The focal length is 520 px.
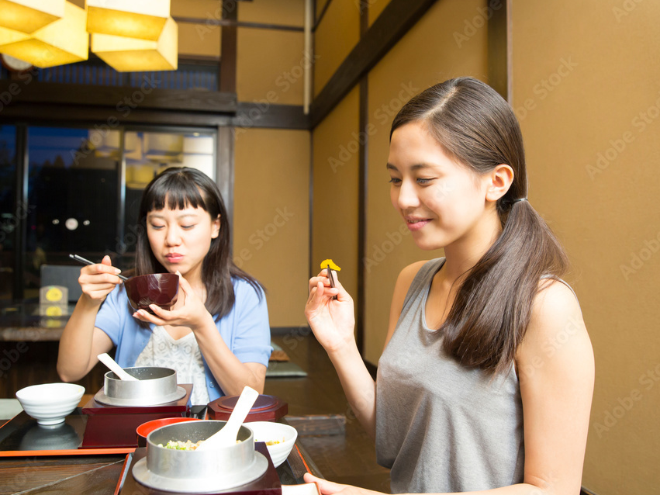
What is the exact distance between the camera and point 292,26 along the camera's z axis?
7.07 meters

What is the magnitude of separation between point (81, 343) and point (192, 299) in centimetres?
47

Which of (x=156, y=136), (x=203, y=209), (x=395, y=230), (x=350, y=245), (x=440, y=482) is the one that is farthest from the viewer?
(x=156, y=136)

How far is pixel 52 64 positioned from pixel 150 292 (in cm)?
205

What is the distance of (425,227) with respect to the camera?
1039 millimetres

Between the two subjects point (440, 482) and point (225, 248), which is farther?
point (225, 248)

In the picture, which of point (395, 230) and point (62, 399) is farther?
point (395, 230)

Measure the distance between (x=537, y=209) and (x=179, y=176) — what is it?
1.65 m

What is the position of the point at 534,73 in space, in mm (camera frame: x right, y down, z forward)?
(973, -828, 2497)

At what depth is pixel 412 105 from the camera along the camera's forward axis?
1095 millimetres

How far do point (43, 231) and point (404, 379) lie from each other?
643 centimetres

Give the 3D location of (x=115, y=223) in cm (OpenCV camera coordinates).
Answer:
(-270, -31, 649)

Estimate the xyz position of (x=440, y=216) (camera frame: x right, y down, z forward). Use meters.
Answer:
(0.22, -0.06, 1.02)

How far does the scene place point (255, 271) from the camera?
7018 mm

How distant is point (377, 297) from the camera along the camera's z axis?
466 centimetres

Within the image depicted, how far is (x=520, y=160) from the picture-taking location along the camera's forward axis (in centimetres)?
107

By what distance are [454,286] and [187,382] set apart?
35.2 inches

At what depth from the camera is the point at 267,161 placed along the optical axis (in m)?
6.99

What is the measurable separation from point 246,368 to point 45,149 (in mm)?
6014

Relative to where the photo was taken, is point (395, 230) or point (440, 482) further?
point (395, 230)

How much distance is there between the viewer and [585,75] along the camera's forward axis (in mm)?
2162

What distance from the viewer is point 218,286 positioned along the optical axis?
1764 millimetres

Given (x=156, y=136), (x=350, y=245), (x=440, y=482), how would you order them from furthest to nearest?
(x=156, y=136), (x=350, y=245), (x=440, y=482)
